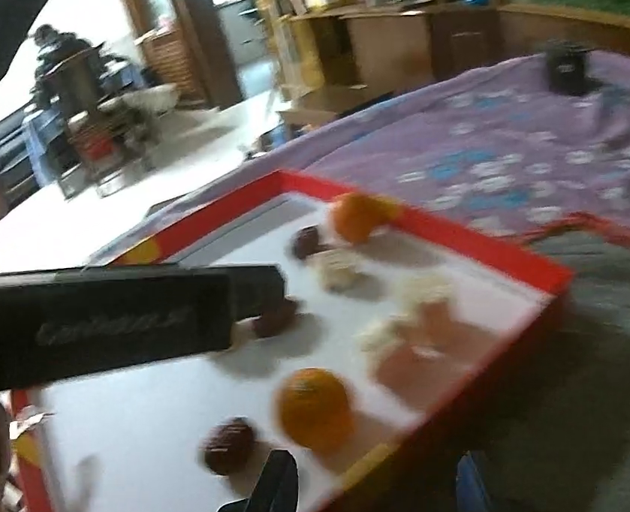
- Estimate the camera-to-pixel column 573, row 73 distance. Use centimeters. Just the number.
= 45.1
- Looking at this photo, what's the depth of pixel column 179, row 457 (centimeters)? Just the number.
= 19.0
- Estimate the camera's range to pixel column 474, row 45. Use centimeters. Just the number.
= 138.9
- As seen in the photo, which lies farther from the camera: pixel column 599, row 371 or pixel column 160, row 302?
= pixel column 599, row 371
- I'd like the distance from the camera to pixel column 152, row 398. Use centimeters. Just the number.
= 22.6
